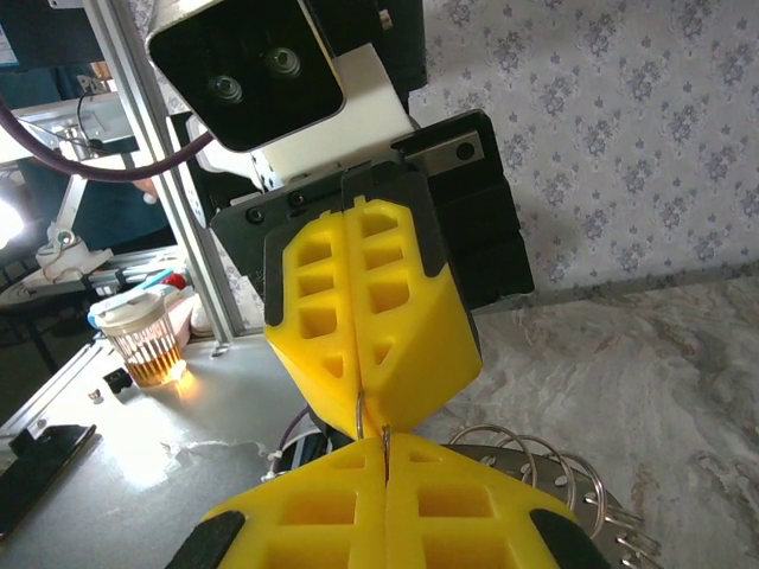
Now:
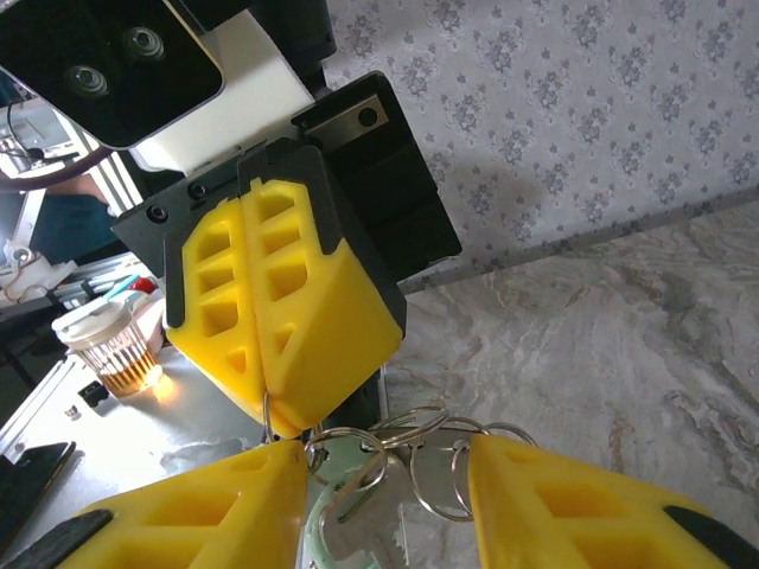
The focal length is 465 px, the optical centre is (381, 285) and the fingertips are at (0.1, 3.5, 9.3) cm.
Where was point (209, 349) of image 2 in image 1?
[306, 350]
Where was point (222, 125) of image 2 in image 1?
[325, 142]
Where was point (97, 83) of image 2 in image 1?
[233, 92]
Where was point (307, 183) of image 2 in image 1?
[412, 206]
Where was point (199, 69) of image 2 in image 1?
[312, 88]
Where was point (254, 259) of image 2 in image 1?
[355, 271]
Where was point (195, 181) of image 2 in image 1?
[295, 191]
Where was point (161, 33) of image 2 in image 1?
[300, 55]
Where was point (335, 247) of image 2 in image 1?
[438, 270]
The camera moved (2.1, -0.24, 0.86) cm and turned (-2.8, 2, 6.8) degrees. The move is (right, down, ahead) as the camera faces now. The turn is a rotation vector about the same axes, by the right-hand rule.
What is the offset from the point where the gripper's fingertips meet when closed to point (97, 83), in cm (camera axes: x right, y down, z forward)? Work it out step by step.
Match in image 1: (233, 92)
Lens distortion: small
With the camera's turn undone = (233, 92) rotated by (2.8, -2, -6.8) degrees = (188, 83)
Disparity in x = 188 - 97 = 91 px
Pixels from centre = 188 - 381 = -193 px
Depth = (focal length * move right - pixels from centre * move ahead) / disparity = (465 * 2.1 - (-193) * 0.86) / 91 = (976.5 - (-165.98)) / 91 = 1142.48 / 91 = 12.6 cm
Right of the camera = (x - centre x) * depth / focal length = (97 - 381) * 12.6 / 465 = -7.7 cm
Down from the camera = (y - centre y) * depth / focal length = (83 - 285) * 12.6 / 465 = -5.5 cm
Offset = (right, down, depth) - fingertips = (-7.7, -5.5, 12.6) - (0.1, 3.5, 9.3) = (-7.8, -9.0, 3.3) cm
If I closed now, would that point be between the fingertips? no
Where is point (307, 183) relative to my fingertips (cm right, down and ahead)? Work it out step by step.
Match in image 1: (412, 206)
Lens distortion: small
With the camera's turn undone = (412, 206) rotated by (2.8, -2, -6.8) degrees = (385, 180)
Disparity in x = 385 - 307 = 78 px
Pixels from centre = 385 - 381 = 4 px
Depth = (focal length * move right - pixels from centre * move ahead) / disparity = (465 * 2.1 - 4 * 0.86) / 78 = (976.5 - 3.44) / 78 = 973.06 / 78 = 12.5 cm
Right of the camera = (x - centre x) * depth / focal length = (307 - 381) * 12.5 / 465 = -2.0 cm
Down from the camera = (y - centre y) * depth / focal length = (183 - 285) * 12.5 / 465 = -2.7 cm
Offset = (right, down, depth) - fingertips = (-2.0, -2.7, 12.5) - (0.1, 3.5, 9.3) = (-2.1, -6.2, 3.2) cm
If I closed now, would that point be between the fingertips? no
